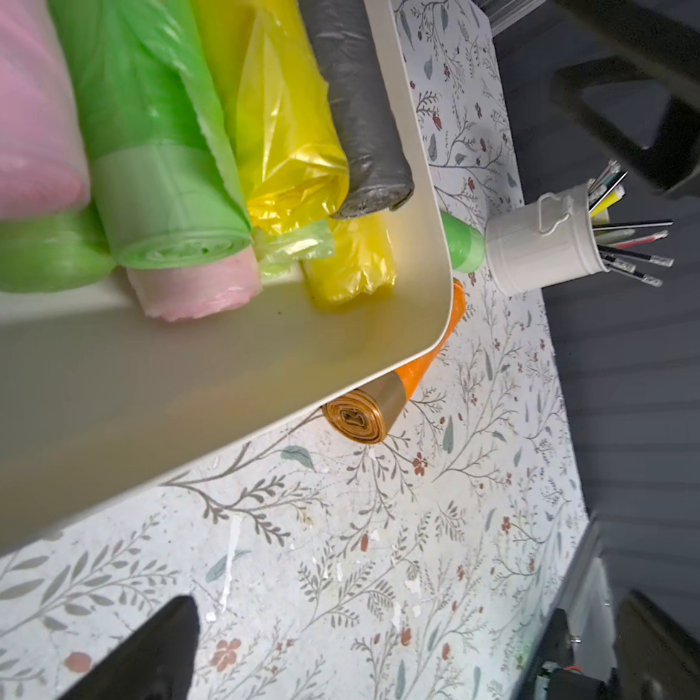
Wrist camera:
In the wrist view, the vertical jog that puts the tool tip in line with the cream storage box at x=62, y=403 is 0.6 cm up.
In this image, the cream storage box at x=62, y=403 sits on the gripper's left.
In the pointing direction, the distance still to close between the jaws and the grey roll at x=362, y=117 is 16.3 cm.
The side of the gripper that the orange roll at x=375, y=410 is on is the left.
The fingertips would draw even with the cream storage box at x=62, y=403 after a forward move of 7.8 cm.
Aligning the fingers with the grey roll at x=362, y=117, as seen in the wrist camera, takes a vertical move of 10.0 cm up.
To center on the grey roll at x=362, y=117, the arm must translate left.
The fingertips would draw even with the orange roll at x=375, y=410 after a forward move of 14.6 cm.
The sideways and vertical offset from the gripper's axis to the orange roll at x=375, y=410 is 1.6 cm left and 3.8 cm down.
